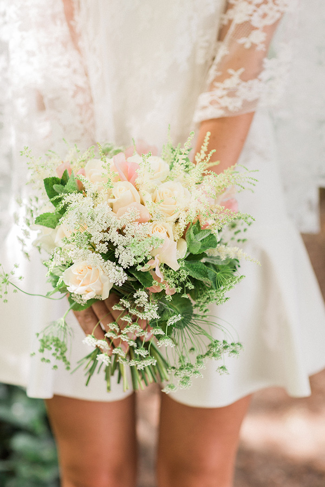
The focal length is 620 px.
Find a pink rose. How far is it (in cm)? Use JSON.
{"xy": [166, 245], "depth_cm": 74.0}
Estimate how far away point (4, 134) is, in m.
0.986
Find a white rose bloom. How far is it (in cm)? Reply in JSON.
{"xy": [87, 280], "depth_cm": 75.5}
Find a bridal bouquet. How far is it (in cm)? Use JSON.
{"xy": [140, 256], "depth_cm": 73.5}
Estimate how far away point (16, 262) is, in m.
1.000
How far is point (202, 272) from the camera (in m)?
0.784
